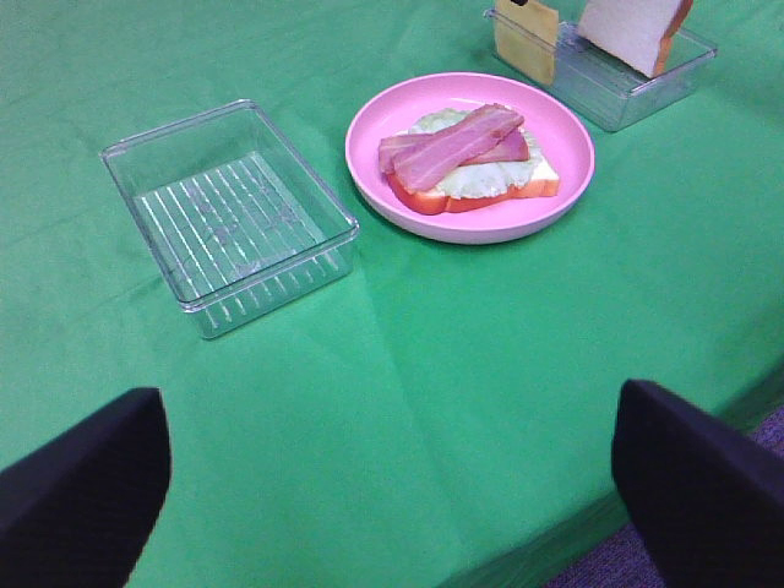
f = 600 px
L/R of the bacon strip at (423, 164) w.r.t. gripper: right
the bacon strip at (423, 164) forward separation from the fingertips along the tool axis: 0.388 m
